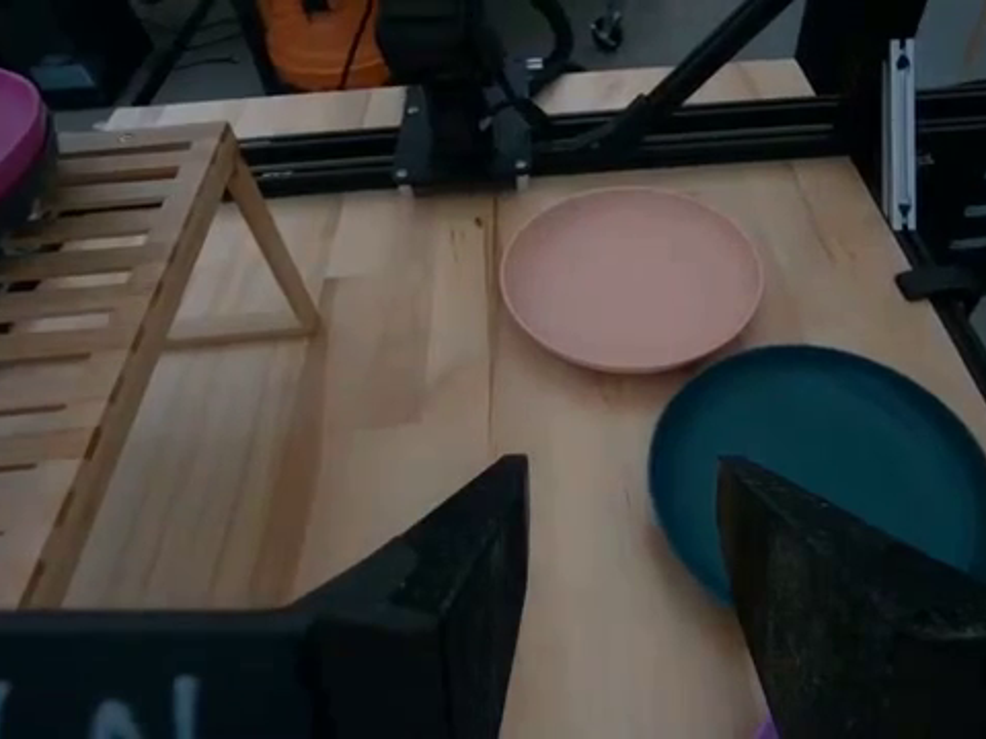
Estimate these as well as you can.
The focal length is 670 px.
Could you estimate how far the teal plate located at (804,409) is from the fingertips of the gripper?
Answer: 35.7 cm
